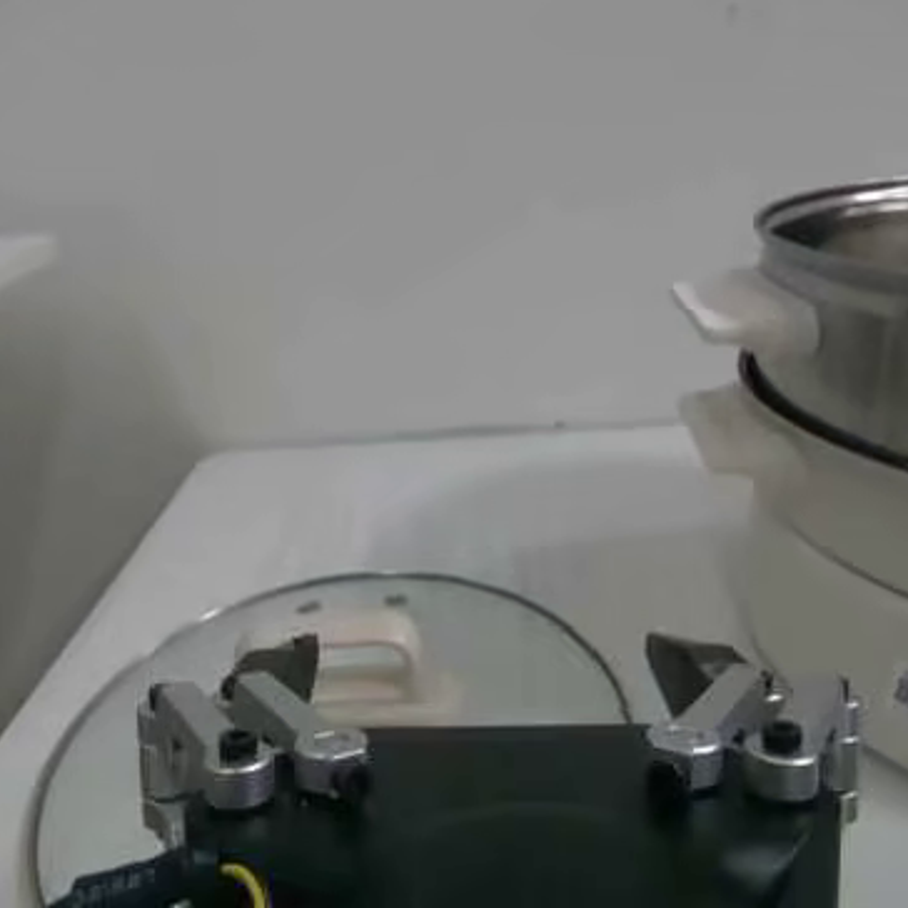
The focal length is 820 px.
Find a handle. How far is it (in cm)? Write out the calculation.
Position in the image: (747, 315)
Edge pixels: (678, 306), (815, 315)
Size in the image = √((815 − 678)² + (315 − 306)²) = 137 px
Actual size ≈ 5.8 cm
Depth = focal length × actual size ÷ size in the image = 820 × 5.8 ÷ 137 = 34.7 cm
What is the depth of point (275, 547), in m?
0.58
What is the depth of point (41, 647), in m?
0.86
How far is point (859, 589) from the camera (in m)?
0.34
